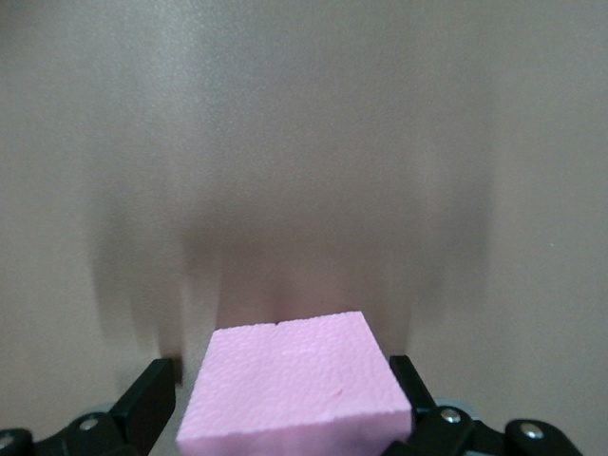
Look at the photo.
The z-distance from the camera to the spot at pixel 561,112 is 14.2 cm.
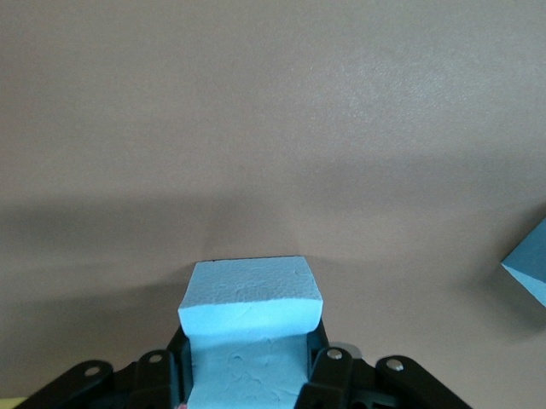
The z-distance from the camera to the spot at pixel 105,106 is 17.3 cm.
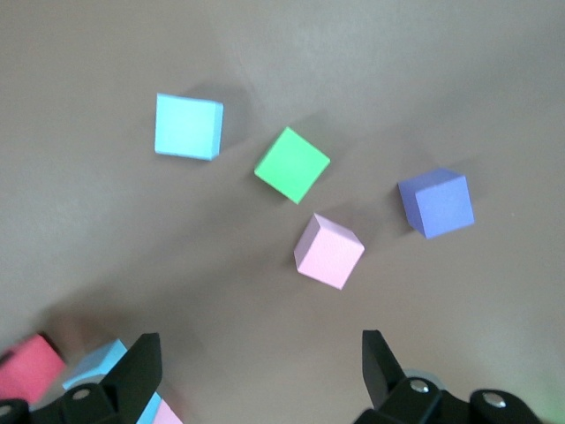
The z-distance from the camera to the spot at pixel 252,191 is 44.2 cm.
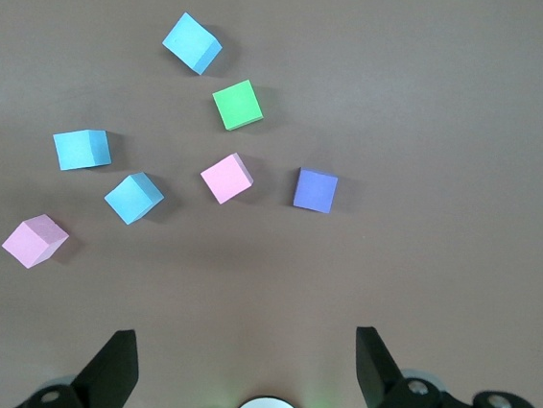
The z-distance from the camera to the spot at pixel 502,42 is 59.3 cm.
